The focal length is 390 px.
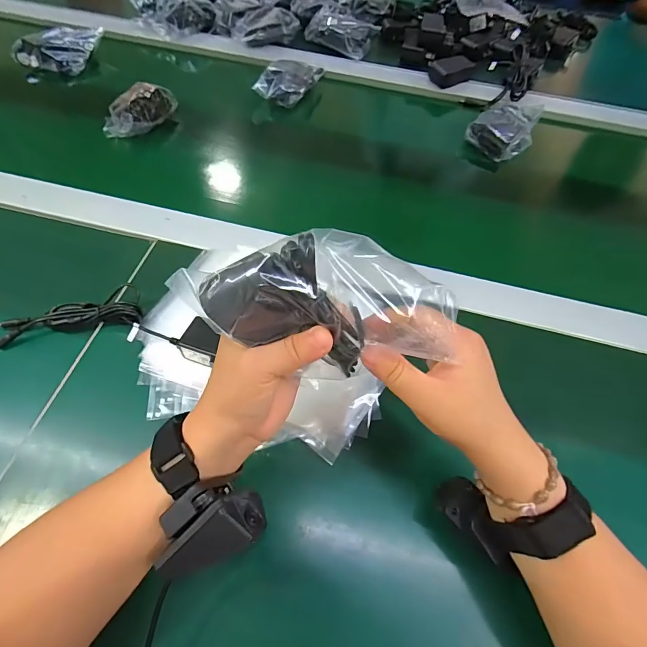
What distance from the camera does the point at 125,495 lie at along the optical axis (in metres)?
0.261

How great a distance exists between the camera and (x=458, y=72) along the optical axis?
2.244 feet

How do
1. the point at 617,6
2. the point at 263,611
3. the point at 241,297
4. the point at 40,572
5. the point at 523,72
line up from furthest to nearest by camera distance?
1. the point at 617,6
2. the point at 523,72
3. the point at 263,611
4. the point at 40,572
5. the point at 241,297

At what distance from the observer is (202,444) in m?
0.243

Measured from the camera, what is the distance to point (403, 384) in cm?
23.8

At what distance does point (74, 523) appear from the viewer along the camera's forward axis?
248mm

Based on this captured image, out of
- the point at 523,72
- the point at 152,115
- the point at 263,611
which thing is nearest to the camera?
the point at 263,611

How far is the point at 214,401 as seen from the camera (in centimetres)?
24.3

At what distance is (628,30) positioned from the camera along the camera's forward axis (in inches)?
39.49

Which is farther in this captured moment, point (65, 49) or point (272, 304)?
point (65, 49)

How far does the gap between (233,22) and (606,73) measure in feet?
3.335

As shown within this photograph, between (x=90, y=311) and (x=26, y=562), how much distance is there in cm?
23.1

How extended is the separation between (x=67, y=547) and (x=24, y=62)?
0.806 metres

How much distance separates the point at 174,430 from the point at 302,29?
31.56 inches

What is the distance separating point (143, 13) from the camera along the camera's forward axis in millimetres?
736

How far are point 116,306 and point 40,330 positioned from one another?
8.0cm

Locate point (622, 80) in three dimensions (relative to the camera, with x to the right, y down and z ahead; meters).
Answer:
(0.807, -0.657, 1.053)

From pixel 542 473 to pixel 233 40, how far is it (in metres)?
0.877

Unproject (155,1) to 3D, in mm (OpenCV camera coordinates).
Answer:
(-312, -597, 722)

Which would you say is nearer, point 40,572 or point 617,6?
point 40,572

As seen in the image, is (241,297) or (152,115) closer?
(241,297)

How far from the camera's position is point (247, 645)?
0.900 feet

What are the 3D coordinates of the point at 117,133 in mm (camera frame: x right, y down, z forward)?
(-306, -282, 578)
